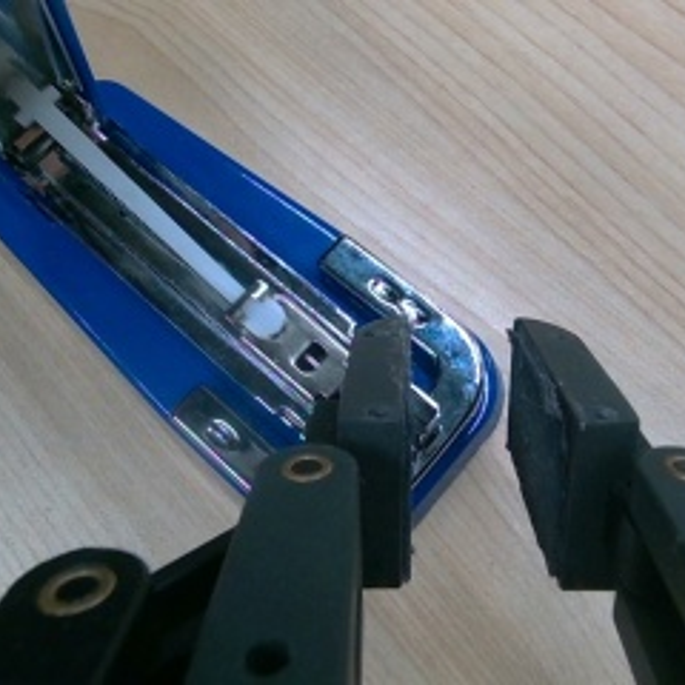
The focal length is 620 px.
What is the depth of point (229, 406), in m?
0.125
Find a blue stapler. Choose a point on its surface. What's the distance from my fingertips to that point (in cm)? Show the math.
Where the fingertips would meet: pixel (461, 378), depth ~ 11.2 cm
Blue stapler: pixel (224, 292), depth ~ 13.2 cm
Forward = object depth - fingertip depth = 13.2 - 11.2 = 2.0 cm
Right of the fingertips ~ -4.9 cm
Down from the fingertips ~ -1.7 cm
Total distance = sqrt(forward**2 + right**2 + down**2) = sqrt(2.0**2 + (-4.9)**2 + (-1.7)**2) = 5.6 cm
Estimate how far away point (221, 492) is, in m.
0.134
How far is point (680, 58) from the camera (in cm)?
17.5
